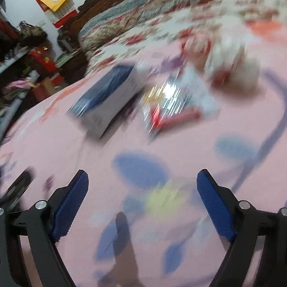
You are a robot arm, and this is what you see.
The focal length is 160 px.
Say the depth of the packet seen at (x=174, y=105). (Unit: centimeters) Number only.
17.6
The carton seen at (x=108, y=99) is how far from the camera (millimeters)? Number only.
203
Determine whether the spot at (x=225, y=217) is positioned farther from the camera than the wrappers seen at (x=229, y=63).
no
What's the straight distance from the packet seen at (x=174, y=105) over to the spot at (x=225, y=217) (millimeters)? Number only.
134
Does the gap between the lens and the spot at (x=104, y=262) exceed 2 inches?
yes
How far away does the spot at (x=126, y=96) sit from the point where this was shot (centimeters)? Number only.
22.4
